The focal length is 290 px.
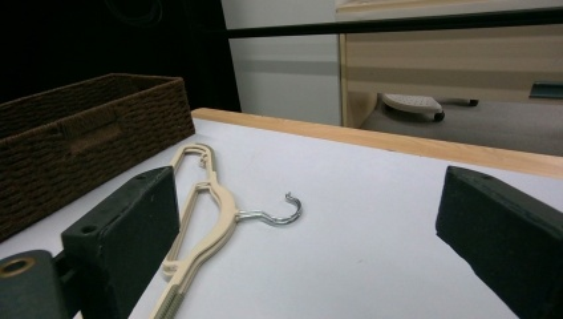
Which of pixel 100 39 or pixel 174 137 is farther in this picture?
pixel 100 39

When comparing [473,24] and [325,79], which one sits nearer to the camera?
[473,24]

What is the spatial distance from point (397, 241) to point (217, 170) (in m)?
0.29

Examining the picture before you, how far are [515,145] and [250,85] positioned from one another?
1.49m

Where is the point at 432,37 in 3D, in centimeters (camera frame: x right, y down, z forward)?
(65.7, -52.6, 124.3)

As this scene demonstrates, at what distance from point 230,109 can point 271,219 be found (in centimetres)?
151.8

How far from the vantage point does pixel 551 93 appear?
111.3cm

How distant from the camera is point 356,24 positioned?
1.06m

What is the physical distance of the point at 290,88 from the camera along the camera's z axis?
5.568ft

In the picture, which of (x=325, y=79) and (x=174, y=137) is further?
(x=325, y=79)

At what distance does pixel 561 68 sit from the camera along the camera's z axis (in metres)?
1.06

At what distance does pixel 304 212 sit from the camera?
36.0cm

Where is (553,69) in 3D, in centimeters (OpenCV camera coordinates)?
(102.1, -33.5, 107.7)

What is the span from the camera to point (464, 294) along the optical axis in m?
0.24

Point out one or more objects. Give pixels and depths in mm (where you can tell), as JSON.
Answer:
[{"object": "hanger", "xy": [206, 200]}, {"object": "basket", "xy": [80, 126], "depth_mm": 429}]

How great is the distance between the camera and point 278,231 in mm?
336

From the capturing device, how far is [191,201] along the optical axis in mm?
401

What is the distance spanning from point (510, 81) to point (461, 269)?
1.25 m
